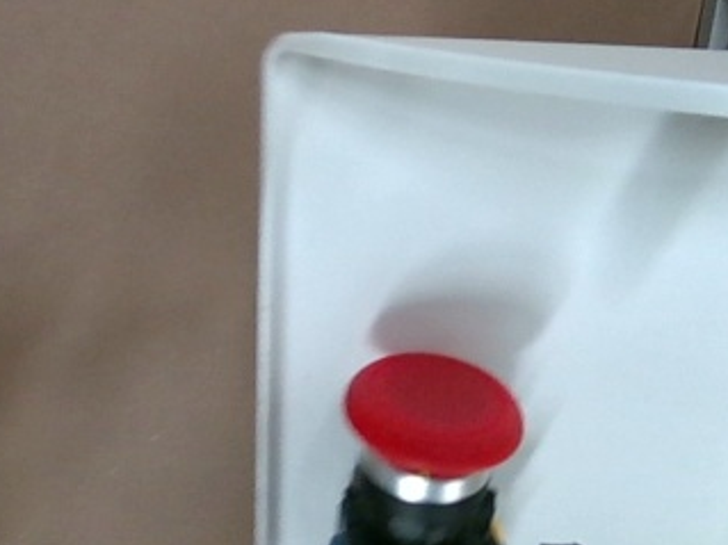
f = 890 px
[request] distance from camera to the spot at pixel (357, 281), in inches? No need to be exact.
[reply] 7 in
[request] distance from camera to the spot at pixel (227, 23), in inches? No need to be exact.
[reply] 12 in
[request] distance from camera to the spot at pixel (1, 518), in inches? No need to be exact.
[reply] 15 in
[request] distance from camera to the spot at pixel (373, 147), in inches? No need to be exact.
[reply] 7 in
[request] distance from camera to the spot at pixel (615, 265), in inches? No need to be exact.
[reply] 8 in
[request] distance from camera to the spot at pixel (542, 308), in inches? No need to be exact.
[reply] 8 in
